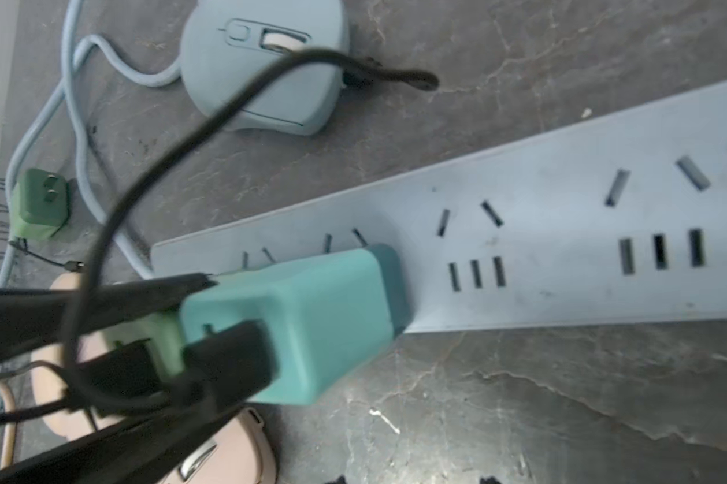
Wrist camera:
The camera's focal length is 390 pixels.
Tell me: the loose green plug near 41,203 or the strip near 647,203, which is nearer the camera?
the strip
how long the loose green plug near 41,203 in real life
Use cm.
5.7 cm
